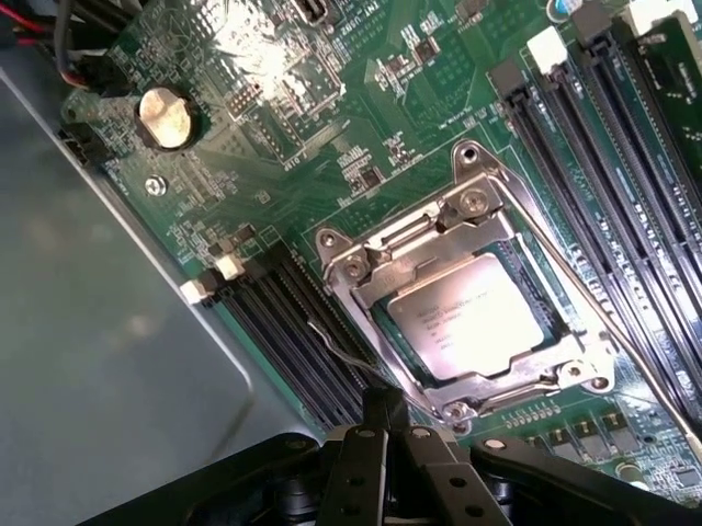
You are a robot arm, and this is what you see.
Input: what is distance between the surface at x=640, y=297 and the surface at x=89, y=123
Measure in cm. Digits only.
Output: 20.3
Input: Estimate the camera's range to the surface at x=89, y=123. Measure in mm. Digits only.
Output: 162
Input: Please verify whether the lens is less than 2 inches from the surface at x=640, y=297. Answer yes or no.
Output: no
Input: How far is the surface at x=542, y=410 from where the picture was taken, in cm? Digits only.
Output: 16.5
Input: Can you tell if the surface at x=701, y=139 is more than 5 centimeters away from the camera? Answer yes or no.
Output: yes
